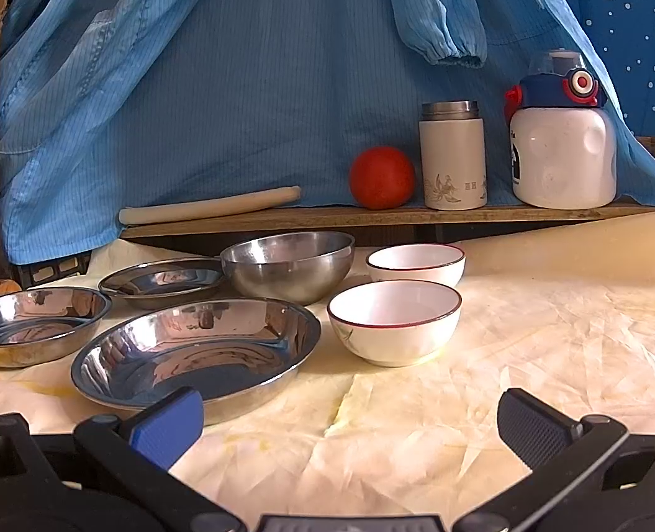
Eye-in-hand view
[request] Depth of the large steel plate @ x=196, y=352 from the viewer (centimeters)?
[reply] around 31.2 centimeters
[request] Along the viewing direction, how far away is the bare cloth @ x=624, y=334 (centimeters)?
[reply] around 27.4 centimeters
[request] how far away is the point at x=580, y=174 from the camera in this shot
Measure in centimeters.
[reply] around 38.2 centimeters
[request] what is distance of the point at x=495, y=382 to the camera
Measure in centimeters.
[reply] around 24.8 centimeters
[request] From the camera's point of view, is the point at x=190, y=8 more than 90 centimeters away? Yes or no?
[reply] no
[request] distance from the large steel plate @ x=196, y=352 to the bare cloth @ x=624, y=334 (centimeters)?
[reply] around 30.5 centimeters
